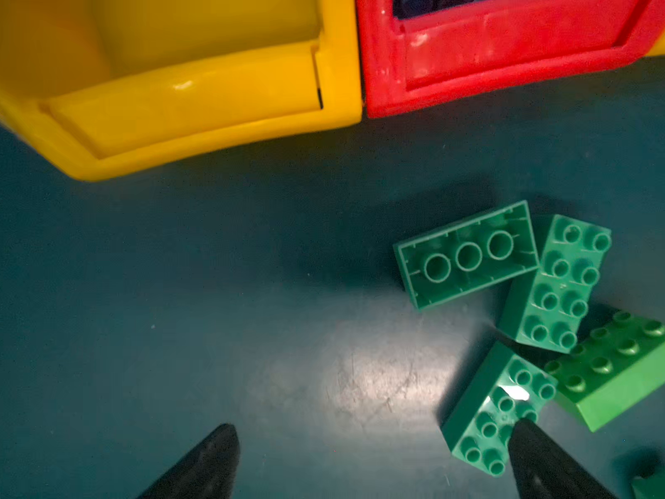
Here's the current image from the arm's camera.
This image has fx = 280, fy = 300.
gripper-closest of the red container at x=449, y=54 and the green lego at x=510, y=389	The green lego.
fingertip plane to the yellow bin at x=127, y=85	45 millimetres.
the yellow bin at x=127, y=85 side relative to gripper (left/right)	Left.
TCP to the green brick at x=479, y=252 along tool axis	60 millimetres.
the green brick at x=479, y=252 sideways distance from gripper	53 millimetres right.
